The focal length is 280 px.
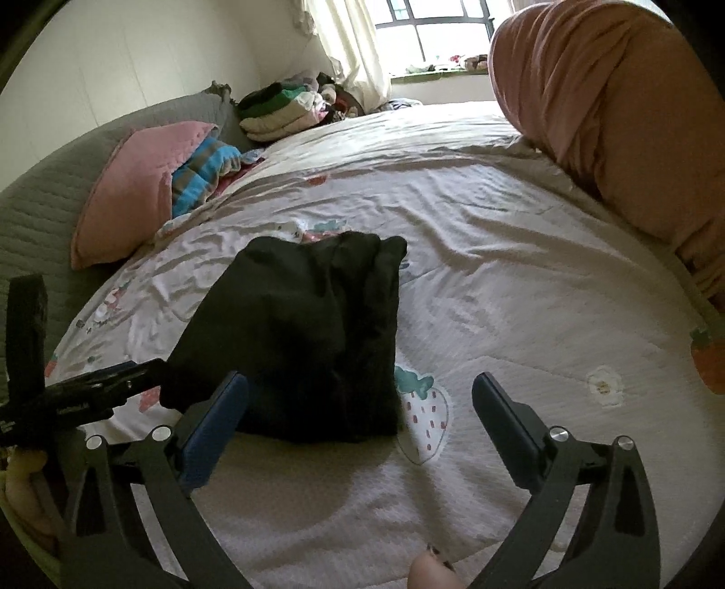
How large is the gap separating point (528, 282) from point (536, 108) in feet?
0.99

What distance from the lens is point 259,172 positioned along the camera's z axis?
91.0cm

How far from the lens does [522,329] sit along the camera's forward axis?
19.5cm

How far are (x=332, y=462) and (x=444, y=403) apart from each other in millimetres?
85

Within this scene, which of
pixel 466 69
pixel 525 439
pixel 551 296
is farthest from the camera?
pixel 466 69

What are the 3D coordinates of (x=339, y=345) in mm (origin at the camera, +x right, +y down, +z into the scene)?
(-13, 29, 165)

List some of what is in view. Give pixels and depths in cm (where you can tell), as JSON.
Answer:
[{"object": "blue-and-brown striped blanket", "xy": [204, 174], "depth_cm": 74.2}, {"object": "pink quilted pillow", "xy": [132, 181]}, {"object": "grey padded headboard", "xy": [41, 190]}, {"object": "cream curtain", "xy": [349, 41]}]

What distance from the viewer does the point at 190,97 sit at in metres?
1.15

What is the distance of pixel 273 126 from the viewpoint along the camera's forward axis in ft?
4.88

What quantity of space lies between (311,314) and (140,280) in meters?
0.58

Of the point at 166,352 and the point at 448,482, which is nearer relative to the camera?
the point at 448,482

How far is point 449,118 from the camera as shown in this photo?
888 millimetres

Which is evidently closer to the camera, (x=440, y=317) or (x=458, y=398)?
(x=458, y=398)

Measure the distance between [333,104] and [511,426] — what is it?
2.15m

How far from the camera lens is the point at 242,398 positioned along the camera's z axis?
10.2cm

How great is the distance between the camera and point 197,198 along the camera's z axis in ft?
2.29

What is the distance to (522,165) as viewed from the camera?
381 millimetres

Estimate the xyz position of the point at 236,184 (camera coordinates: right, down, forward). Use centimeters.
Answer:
(-46.2, -42.2, 90.0)
